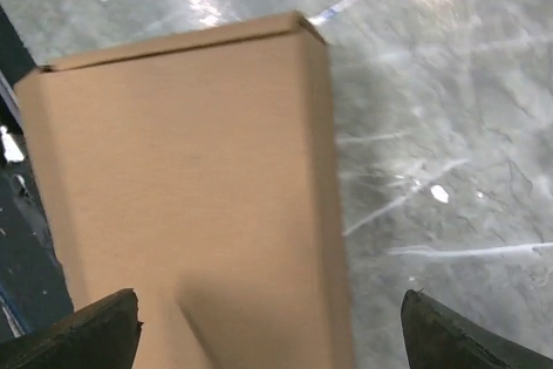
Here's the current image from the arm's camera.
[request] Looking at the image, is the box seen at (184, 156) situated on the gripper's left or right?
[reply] Left.
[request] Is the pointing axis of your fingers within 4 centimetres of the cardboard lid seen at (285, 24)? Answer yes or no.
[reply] No.
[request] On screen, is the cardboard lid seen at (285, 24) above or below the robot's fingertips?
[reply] Above.
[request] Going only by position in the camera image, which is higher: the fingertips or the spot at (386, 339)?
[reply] The fingertips.
